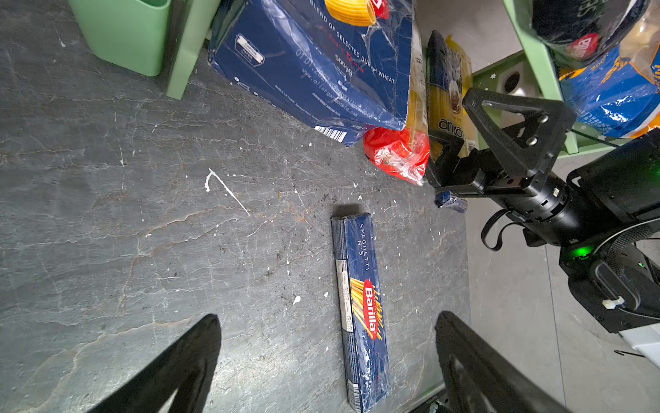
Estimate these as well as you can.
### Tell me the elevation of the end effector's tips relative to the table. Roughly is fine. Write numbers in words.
twenty-one centimetres

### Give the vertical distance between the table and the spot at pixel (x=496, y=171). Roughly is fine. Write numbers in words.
twenty-two centimetres

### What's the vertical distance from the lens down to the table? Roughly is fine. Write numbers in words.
twenty-nine centimetres

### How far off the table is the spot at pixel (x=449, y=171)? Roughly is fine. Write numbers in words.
seventeen centimetres

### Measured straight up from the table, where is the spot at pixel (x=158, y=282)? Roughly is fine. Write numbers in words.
zero centimetres

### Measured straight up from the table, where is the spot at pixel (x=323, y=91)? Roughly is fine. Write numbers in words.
eighteen centimetres

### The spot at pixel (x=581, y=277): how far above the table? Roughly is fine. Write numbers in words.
twenty-seven centimetres

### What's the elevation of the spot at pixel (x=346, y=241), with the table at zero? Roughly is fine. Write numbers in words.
three centimetres

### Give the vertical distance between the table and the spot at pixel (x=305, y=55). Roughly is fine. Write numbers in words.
nineteen centimetres

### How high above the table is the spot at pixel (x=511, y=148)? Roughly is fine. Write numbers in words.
twenty-five centimetres

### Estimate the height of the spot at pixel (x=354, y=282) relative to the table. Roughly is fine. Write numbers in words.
three centimetres

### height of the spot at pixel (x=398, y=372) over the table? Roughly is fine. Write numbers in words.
zero centimetres

